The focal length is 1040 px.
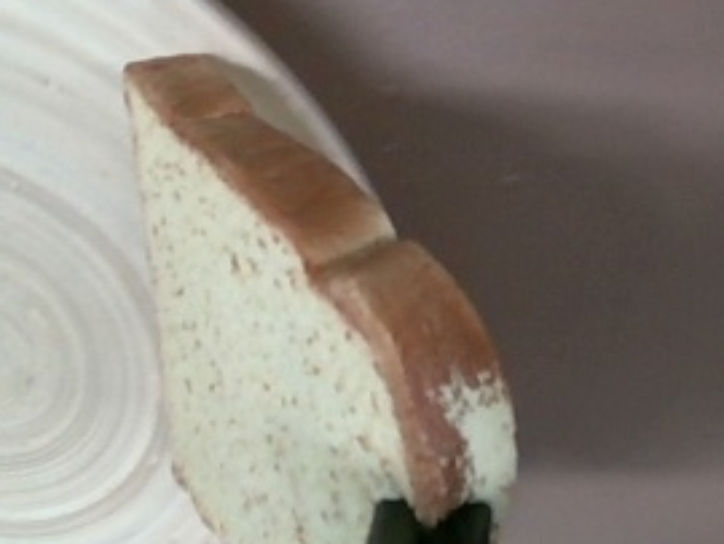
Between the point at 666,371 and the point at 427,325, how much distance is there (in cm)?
17.1

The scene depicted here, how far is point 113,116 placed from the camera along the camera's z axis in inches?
11.03

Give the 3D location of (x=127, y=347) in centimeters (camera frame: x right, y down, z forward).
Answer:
(-6.6, 2.1, 31.2)

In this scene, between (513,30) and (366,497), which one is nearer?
(366,497)

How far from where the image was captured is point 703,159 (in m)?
0.271

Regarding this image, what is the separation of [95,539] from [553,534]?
145mm

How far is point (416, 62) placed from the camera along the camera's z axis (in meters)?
0.280

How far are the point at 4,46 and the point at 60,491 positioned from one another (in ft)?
0.473

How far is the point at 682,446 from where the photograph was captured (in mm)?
307

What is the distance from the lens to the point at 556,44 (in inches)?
10.57

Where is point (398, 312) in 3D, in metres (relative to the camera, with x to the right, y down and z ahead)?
(0.006, 0.006, 0.149)

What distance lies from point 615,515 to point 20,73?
215 mm

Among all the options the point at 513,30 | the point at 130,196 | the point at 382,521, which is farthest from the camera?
the point at 130,196

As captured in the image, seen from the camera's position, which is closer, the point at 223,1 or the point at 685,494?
the point at 223,1

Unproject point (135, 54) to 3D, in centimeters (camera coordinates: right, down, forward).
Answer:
(-5.5, -5.4, 26.4)

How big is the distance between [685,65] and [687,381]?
0.310 feet

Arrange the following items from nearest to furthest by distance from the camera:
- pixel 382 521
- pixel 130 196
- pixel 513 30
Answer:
pixel 382 521 → pixel 513 30 → pixel 130 196

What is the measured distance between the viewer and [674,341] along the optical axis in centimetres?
29.4

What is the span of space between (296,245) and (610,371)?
0.169 meters

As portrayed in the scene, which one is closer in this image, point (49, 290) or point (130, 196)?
point (130, 196)

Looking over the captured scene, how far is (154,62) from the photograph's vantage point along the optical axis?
0.201 meters

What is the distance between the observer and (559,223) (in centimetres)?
28.8

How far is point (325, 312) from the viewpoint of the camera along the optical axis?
6.10 inches
